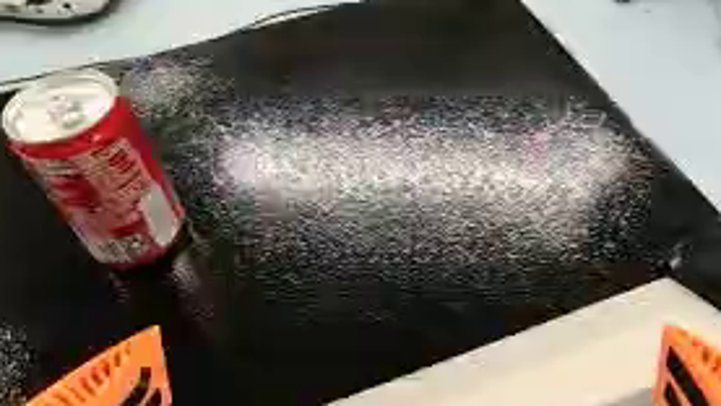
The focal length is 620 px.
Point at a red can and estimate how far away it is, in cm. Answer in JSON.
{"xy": [76, 134], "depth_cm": 29.8}
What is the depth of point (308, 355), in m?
0.33
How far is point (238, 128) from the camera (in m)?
0.45
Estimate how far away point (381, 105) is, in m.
0.45
